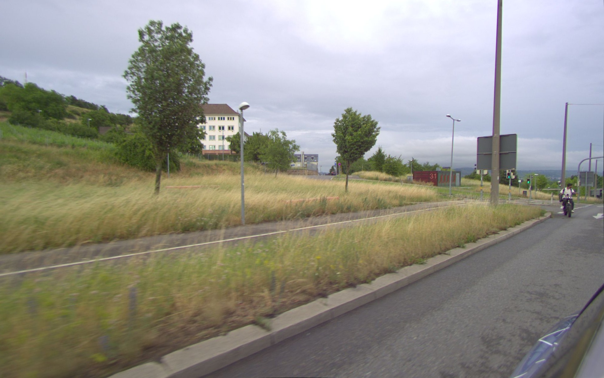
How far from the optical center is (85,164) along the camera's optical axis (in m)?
30.2

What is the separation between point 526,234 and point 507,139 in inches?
345

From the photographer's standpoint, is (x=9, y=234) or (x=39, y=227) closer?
(x=9, y=234)

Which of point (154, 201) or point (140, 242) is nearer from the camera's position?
point (140, 242)

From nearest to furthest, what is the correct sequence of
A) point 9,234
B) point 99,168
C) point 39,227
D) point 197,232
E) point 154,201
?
point 9,234 < point 39,227 < point 197,232 < point 154,201 < point 99,168

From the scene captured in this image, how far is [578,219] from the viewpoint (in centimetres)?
1383

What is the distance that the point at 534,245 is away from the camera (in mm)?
7936

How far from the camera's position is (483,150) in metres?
17.6

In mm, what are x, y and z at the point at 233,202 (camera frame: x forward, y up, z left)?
(11886, -616, 2458)

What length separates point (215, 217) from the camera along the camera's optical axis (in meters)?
10.4

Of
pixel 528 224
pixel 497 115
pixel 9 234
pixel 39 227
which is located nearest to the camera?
pixel 9 234

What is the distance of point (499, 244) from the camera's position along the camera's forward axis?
789cm

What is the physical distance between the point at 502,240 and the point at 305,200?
797cm

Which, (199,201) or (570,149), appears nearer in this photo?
(199,201)

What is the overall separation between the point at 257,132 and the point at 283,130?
1195 inches

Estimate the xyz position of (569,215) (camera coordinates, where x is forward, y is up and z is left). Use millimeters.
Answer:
(15398, -1440, -13414)

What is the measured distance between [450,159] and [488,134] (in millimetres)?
18155

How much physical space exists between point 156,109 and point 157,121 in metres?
0.44

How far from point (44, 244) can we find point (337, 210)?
10796 millimetres

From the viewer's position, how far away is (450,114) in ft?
107

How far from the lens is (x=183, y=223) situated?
9589 mm

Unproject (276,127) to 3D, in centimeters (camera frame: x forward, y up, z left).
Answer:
(3811, 679, 261)

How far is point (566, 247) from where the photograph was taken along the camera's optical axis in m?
7.67
